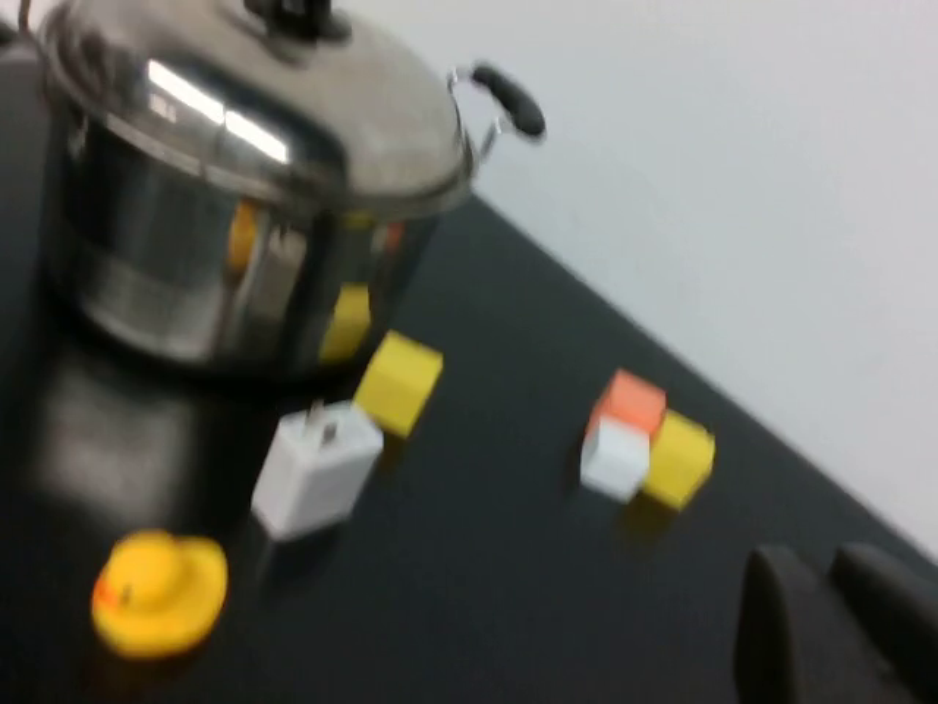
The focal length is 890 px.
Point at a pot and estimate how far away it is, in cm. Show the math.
Pixel: (161, 279)
Edges: (43, 194), (471, 194)
Size in pixels = 471 - 43 = 428 px
True size ~ 22.1 cm
Depth = focal length * true size / size in pixels = 890 * 22.1 / 428 = 46.0 cm
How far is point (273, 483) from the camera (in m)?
0.411
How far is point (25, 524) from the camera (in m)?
0.373
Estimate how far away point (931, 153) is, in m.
0.572
